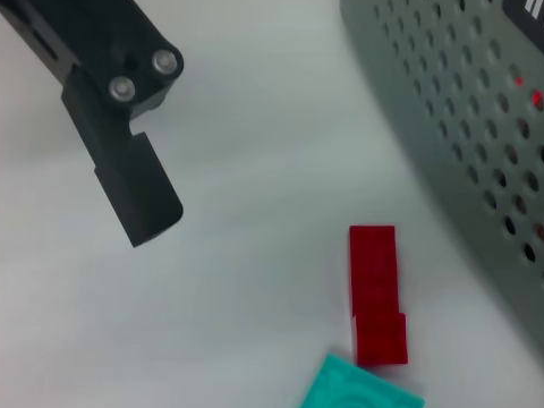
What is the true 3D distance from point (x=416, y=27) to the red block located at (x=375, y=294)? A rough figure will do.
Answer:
3 inches
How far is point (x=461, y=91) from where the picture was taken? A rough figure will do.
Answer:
8 inches
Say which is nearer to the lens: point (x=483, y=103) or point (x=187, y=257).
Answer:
point (x=483, y=103)
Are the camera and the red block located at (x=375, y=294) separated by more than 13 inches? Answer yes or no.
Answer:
no
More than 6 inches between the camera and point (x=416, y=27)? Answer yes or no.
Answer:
yes
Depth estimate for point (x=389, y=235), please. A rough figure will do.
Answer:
9 inches
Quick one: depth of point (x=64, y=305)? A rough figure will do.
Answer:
9 inches
